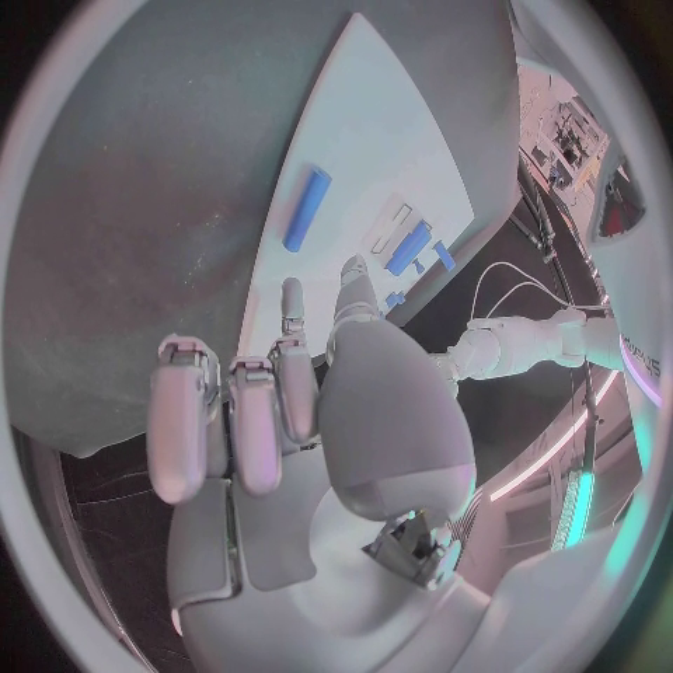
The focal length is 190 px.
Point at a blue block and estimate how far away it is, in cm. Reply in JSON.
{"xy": [318, 181], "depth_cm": 10.0}
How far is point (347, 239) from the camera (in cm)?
17.7
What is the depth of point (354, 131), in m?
0.09
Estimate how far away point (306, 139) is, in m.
0.09
